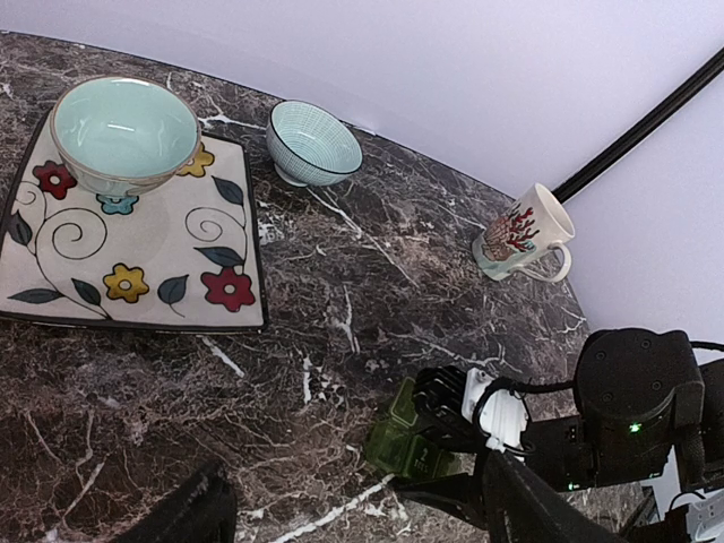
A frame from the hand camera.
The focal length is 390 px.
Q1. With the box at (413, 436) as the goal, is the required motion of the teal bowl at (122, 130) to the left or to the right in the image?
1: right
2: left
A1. 1

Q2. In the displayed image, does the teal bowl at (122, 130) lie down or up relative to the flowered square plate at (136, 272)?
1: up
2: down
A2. 1

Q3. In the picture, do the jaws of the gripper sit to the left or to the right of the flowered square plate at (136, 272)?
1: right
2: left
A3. 1

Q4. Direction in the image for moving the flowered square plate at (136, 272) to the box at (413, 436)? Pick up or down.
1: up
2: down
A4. 2

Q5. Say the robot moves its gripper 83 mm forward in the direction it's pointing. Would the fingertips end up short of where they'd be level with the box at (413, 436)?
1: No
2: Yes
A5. 2

